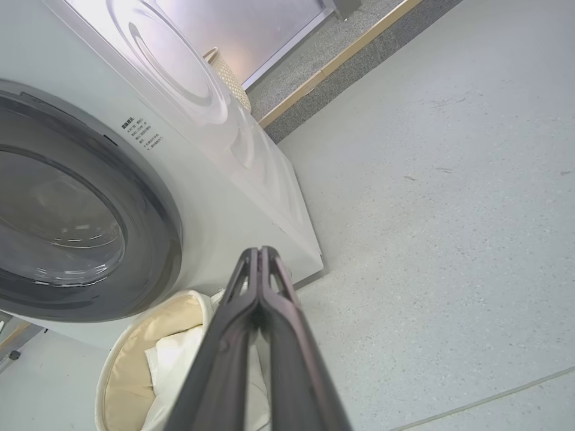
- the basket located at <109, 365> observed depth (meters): 0.58
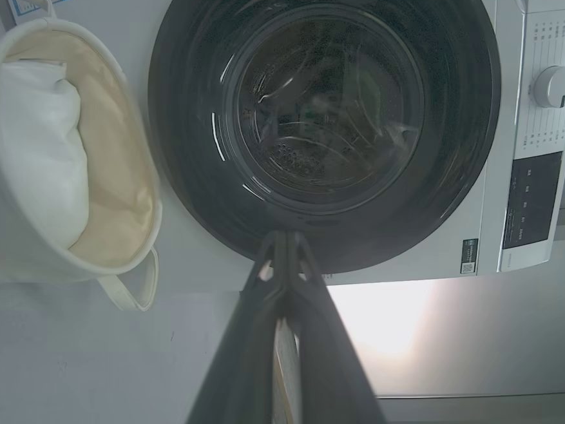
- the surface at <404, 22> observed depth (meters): 0.38
